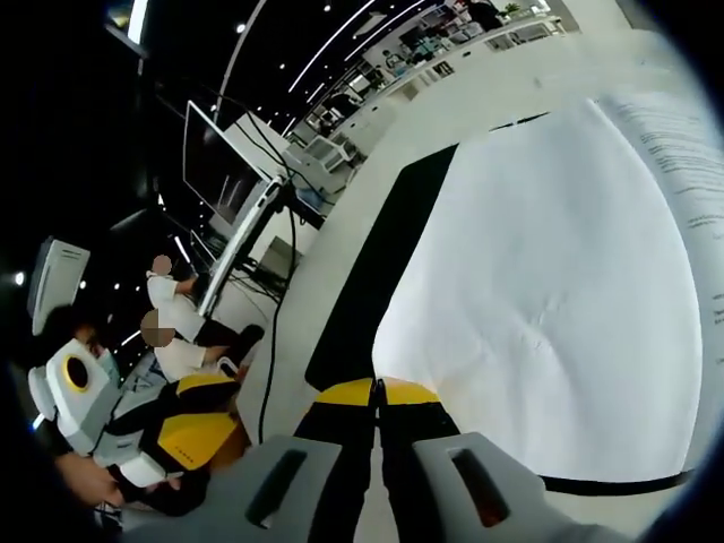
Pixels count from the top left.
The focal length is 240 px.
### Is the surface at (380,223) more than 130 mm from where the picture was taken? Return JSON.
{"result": true}

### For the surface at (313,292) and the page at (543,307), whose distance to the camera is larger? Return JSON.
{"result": "surface at (313,292)"}

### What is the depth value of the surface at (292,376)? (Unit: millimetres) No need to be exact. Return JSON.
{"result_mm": 234}

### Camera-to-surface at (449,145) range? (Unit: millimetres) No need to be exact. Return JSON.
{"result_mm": 280}

